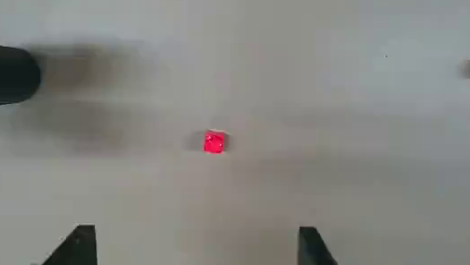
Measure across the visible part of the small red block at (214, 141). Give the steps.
Actual span ≈ 3.7 cm
Opposite edges: (213, 153), (215, 131)
Apparent span = √((215 - 213)² + (153 - 131)²) = 22 px
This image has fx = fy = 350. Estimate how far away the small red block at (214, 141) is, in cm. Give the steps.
Distance from the camera = focal length × actual span / apparent span = 350 × 3.7 / 22 = 58.9 cm
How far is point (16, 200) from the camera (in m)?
0.63
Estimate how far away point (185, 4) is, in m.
0.59
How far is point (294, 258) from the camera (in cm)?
64.3
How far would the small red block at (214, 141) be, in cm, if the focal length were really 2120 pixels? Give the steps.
Distance from the camera = focal length × actual span / apparent span = 2120 × 3.7 / 22 = 356.5 cm
